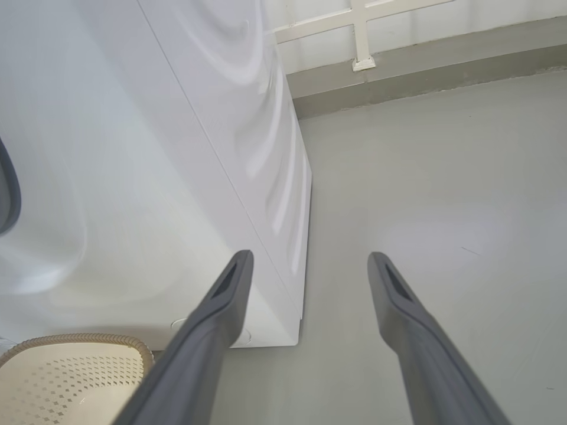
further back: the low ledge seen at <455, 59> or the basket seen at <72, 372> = The low ledge
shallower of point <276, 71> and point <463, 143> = Point <276, 71>
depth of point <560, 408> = 244 millimetres
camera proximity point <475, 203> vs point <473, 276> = Point <473, 276>
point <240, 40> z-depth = 272 millimetres
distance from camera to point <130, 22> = 140 millimetres
